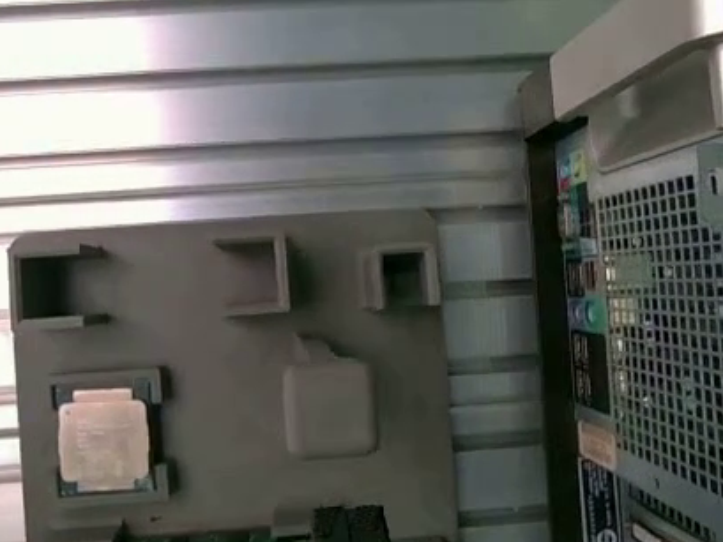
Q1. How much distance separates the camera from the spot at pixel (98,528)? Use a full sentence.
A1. The camera is separated from the spot at pixel (98,528) by 33.8 centimetres.

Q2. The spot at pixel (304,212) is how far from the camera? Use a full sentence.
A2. The spot at pixel (304,212) sits 36.1 centimetres from the camera.

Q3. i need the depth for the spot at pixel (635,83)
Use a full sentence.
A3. Judging by eye, the spot at pixel (635,83) is 26.3 centimetres from the camera.

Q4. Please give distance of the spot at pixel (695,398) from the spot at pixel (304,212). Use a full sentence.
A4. The distance separating the spot at pixel (695,398) and the spot at pixel (304,212) is roughly 19.5 centimetres.

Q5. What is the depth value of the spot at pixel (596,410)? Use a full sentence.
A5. The estimated depth of the spot at pixel (596,410) from the camera is 33.6 centimetres.

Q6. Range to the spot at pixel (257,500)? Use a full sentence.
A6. The distance from the camera to the spot at pixel (257,500) is 35.2 centimetres.

